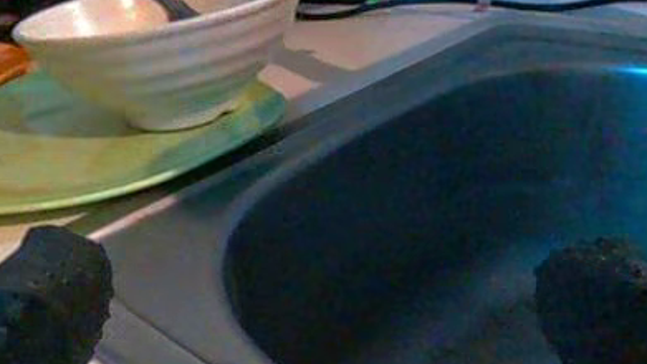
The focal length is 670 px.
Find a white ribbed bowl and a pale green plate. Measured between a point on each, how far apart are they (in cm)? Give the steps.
White ribbed bowl: pixel (110, 45), depth ≈ 30.4 cm
Pale green plate: pixel (25, 148), depth ≈ 37.1 cm
Gap across the image ≈ 7.8 cm
Depth gap = 37.1 - 30.4 = 6.7 cm
Total distance = √(gap across the image² + depth gap²) = √(7.8² + 6.7²) = 10.3 cm
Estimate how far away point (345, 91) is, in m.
0.42
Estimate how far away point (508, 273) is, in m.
0.47
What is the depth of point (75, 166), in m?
0.34
